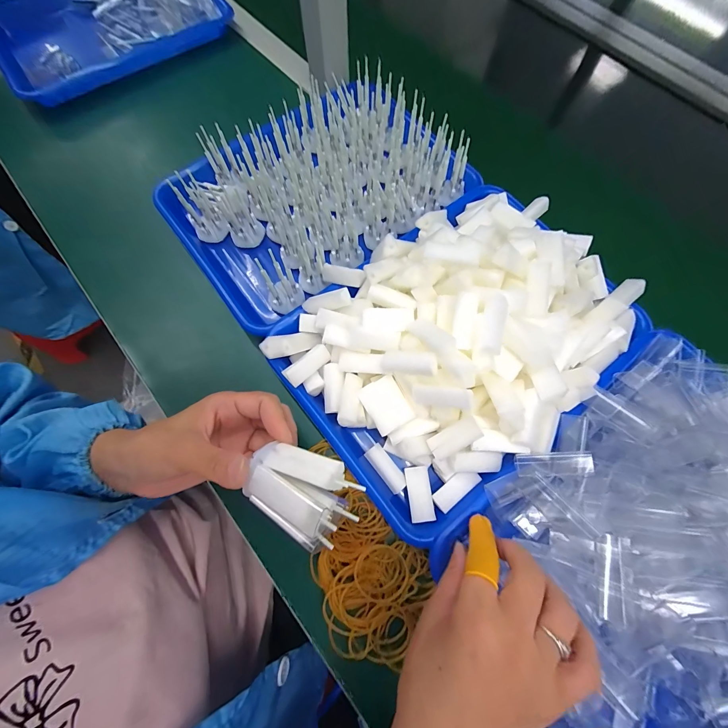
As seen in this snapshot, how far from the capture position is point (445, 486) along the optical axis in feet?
0.918

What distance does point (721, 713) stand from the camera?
22.2 centimetres

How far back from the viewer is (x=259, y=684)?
0.259 meters

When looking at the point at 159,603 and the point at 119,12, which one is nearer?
the point at 159,603

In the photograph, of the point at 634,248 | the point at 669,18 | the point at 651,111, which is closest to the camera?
the point at 669,18

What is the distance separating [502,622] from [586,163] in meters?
1.555

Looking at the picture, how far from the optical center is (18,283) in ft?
2.438

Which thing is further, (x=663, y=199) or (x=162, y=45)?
(x=663, y=199)

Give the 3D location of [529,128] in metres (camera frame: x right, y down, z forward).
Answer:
(0.629, -0.895, 1.202)

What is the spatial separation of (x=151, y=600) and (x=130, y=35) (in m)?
0.763

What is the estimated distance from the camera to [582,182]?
1230mm

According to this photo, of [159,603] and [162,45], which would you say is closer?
[159,603]

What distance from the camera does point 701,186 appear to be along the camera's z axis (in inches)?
41.52

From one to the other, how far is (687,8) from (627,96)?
0.201 meters

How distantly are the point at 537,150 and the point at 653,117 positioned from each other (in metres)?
0.336

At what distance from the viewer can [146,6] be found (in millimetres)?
522

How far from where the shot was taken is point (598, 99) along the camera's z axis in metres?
1.040

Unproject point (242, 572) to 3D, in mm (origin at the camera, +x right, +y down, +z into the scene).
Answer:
(-139, 238, 360)

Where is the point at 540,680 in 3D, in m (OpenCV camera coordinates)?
(0.097, 0.173, 0.173)

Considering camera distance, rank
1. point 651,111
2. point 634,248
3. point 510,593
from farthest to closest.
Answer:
point 634,248 > point 651,111 > point 510,593

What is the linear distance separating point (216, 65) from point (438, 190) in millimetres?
459

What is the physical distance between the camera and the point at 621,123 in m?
1.069
